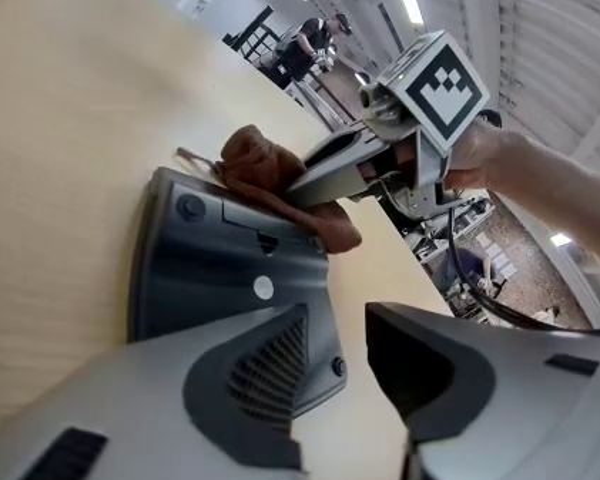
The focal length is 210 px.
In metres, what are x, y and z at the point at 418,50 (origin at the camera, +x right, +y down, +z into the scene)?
(0.080, -0.130, 0.097)

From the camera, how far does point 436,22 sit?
1640mm

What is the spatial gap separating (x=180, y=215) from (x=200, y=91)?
8.81 inches

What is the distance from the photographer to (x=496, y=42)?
1.161 metres

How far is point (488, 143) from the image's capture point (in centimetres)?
12.7

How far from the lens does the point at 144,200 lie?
0.113m

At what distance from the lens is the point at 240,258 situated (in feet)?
0.386

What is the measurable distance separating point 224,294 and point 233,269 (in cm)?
1.4

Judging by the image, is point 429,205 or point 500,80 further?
point 500,80

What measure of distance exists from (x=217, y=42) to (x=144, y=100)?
523 millimetres

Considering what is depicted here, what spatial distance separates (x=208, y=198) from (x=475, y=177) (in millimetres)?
214

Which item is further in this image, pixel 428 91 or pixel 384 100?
pixel 384 100

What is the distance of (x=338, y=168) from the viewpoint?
155 millimetres

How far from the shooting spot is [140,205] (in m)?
0.109

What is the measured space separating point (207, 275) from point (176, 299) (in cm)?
1.9

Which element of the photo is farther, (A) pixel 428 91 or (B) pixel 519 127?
(B) pixel 519 127

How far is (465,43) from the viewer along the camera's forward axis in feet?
5.231

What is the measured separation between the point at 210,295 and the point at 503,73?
3747mm

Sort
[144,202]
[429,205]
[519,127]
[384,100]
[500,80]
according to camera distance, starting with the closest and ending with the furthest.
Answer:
[144,202] < [384,100] < [429,205] < [500,80] < [519,127]

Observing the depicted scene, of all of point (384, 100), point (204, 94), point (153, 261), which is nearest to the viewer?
point (153, 261)

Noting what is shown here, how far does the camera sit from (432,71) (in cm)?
9.7

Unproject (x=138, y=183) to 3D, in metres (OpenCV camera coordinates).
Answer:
(-0.099, -0.030, 0.114)

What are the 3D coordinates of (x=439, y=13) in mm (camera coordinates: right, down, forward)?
(1809, -3001, 1470)
